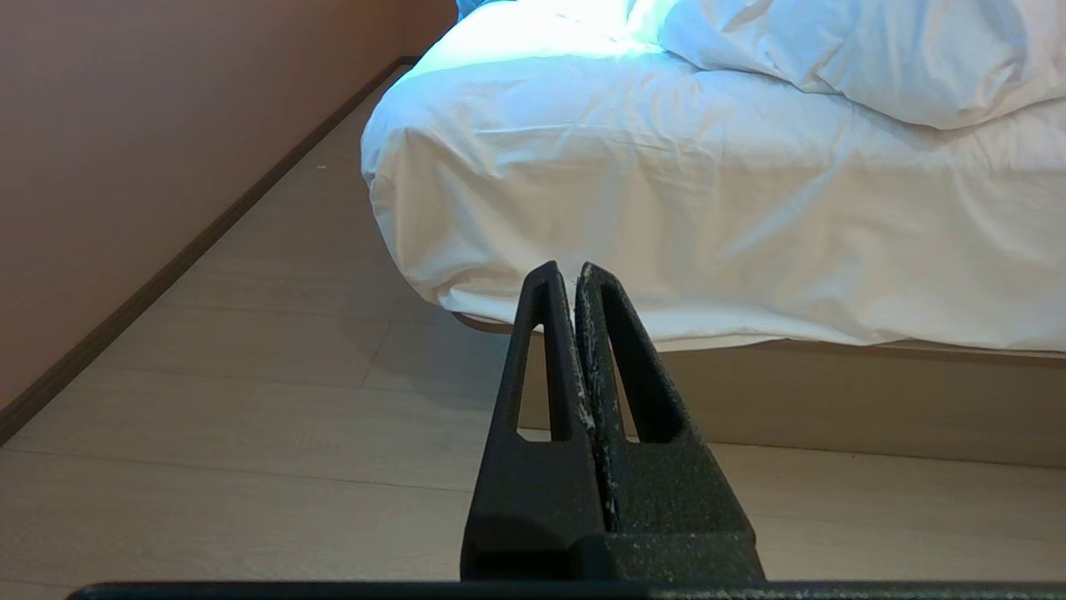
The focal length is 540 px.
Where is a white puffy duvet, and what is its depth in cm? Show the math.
Location: (794, 217)
Edges: (696, 347), (744, 72)
Size in the image = sqrt((744 - 696)^2 + (347 - 72)^2) = 279 px
Real size: about 32.8 cm
Depth = focal length * real size / size in the image = 540 * 32.8 / 279 = 63.5 cm
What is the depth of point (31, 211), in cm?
95.8
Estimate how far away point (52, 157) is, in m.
0.990
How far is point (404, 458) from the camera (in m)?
0.902
